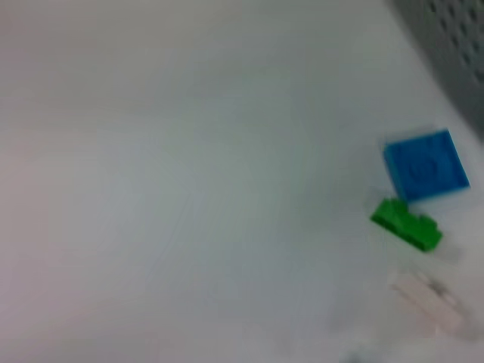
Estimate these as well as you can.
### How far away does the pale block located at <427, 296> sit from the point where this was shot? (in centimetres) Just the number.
22.2

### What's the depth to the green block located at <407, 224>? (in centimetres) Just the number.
22.1

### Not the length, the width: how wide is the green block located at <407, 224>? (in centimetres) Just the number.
1.4

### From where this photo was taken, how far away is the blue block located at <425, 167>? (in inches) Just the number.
9.2

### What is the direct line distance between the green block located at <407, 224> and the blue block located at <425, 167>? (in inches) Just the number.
1.3

